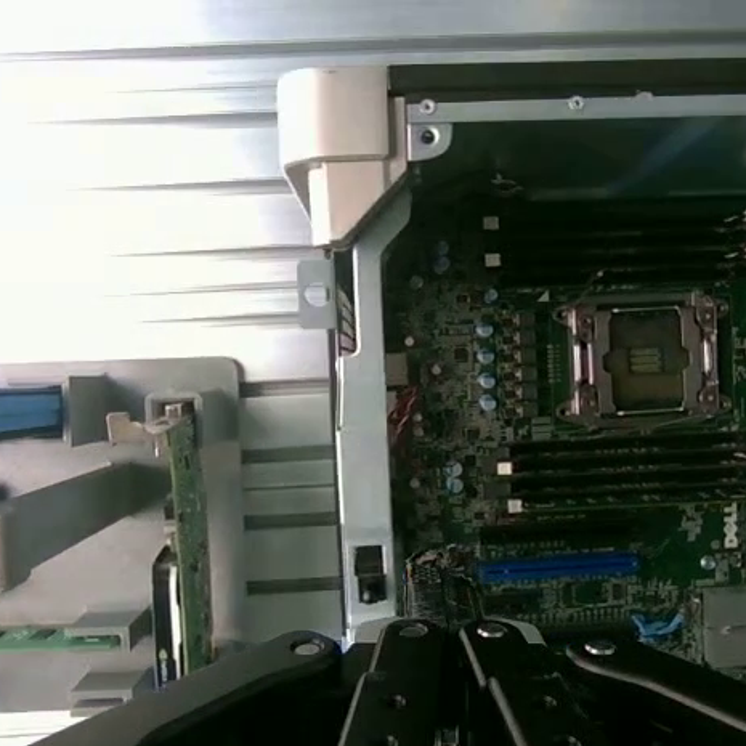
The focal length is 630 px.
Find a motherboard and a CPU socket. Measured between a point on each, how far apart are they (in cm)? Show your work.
Motherboard: at (631, 385), depth ≈ 36.0 cm
CPU socket: at (642, 348), depth ≈ 36.0 cm
Difference across the image ≈ 2.2 cm
Depth difference = 36.0 - 36.0 = 0.0 cm
Straight-line distance = √(difference across the image² + depth difference²) = √(2.2² + 0.0²) = 2.2 cm
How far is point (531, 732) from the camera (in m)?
0.08
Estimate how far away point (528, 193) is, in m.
0.34
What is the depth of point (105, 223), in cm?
36.9
